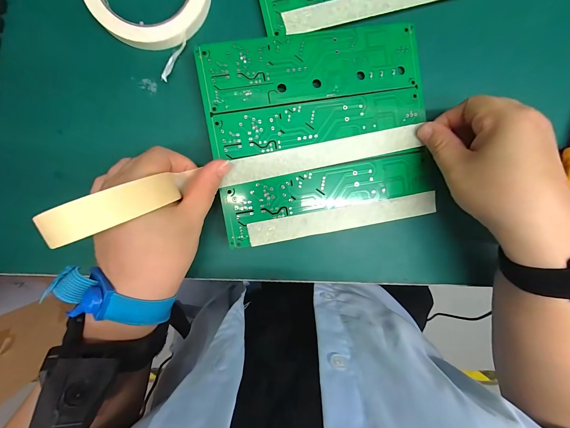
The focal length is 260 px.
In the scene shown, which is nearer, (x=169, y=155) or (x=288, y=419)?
(x=288, y=419)

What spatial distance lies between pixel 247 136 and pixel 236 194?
51mm

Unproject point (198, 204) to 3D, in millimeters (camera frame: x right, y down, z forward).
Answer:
(-64, -7, 192)

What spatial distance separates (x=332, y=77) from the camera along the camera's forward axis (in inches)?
8.94

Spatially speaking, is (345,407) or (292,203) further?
(292,203)

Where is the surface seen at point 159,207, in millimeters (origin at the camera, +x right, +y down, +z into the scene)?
(-81, -4, 166)

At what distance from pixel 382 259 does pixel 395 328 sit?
5.9 centimetres

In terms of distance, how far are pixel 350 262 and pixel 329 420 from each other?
13.0 cm

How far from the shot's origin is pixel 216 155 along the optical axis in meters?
0.22

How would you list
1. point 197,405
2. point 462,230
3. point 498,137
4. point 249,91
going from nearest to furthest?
point 197,405 < point 498,137 < point 249,91 < point 462,230

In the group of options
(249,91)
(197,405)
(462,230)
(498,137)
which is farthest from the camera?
(462,230)

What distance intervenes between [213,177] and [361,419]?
176 mm

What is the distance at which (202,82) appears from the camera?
0.22 metres

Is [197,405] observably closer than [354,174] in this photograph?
Yes

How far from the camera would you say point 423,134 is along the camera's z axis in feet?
0.74

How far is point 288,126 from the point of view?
22.5 cm

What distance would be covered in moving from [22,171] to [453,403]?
375 millimetres

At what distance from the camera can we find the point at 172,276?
0.608 ft

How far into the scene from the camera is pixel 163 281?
0.593 ft

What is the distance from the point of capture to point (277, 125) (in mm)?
224

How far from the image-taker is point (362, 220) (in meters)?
0.24

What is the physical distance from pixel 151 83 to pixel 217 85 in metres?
0.06

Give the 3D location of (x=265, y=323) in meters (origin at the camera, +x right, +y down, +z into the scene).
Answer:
(-0.016, 0.091, 0.216)
